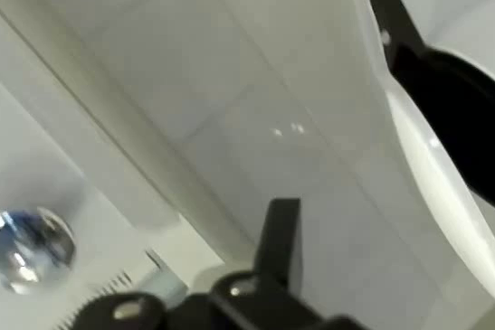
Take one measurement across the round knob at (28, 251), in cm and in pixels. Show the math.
True size ≈ 3.0 cm
Edge pixels: (25, 210), (31, 290)
Size in the image = √((31 − 25)² + (290 − 210)²) = 80 px
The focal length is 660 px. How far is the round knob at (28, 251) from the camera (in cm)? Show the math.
Depth = focal length × true size / size in the image = 660 × 3.0 / 80 = 24.8 cm
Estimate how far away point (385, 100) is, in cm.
35.3
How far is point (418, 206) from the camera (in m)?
0.667
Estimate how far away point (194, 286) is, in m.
0.294
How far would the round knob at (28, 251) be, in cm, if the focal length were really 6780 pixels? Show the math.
Depth = focal length × true size / size in the image = 6780 × 3.0 / 80 = 254.2 cm
